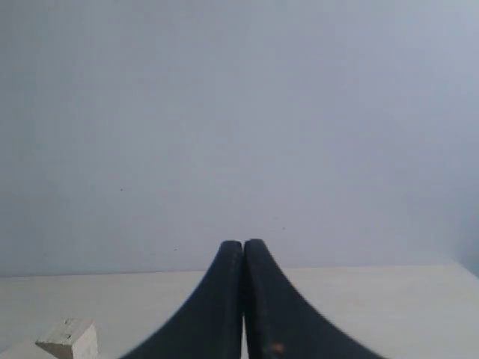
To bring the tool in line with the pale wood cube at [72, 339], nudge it left.
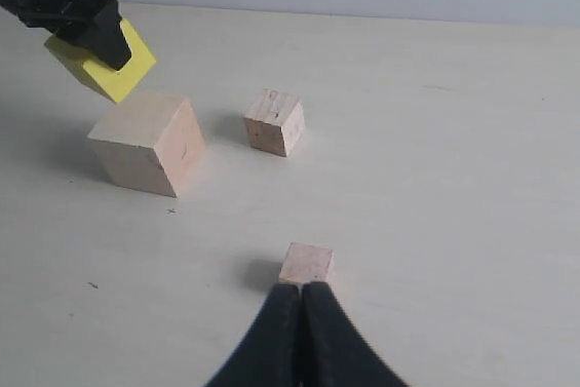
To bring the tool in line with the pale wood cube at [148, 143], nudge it left.
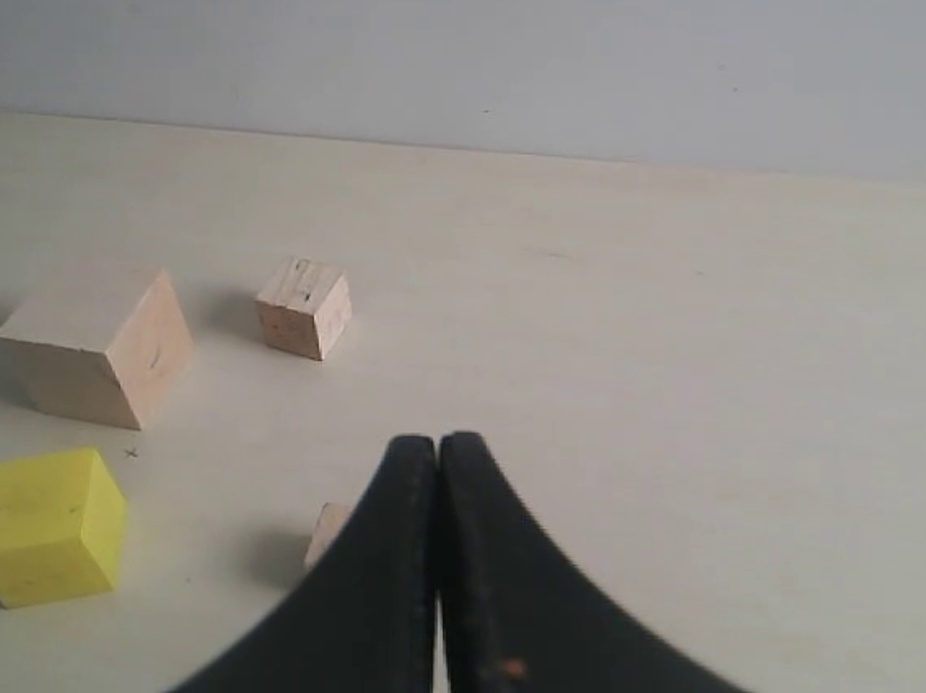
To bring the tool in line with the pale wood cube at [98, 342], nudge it left.
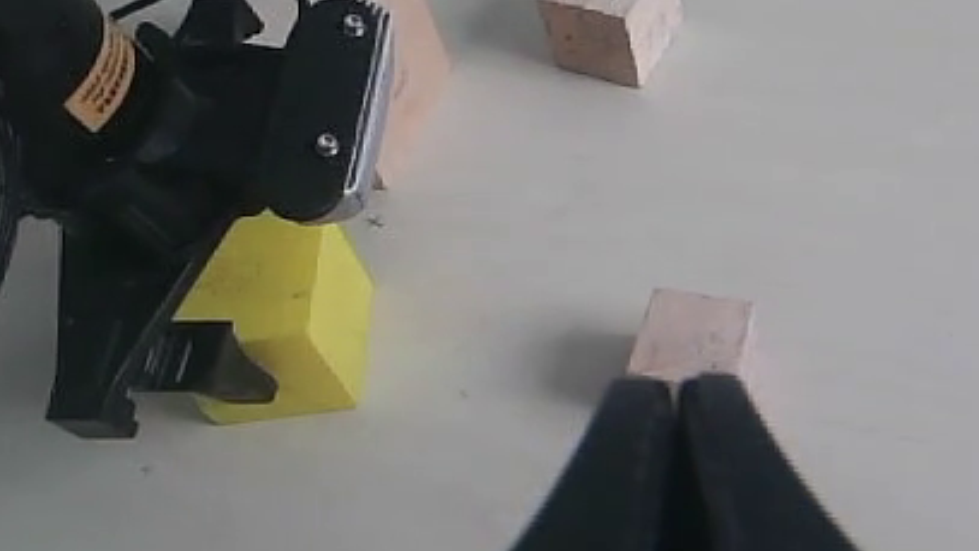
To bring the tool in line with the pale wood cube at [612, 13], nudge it left.
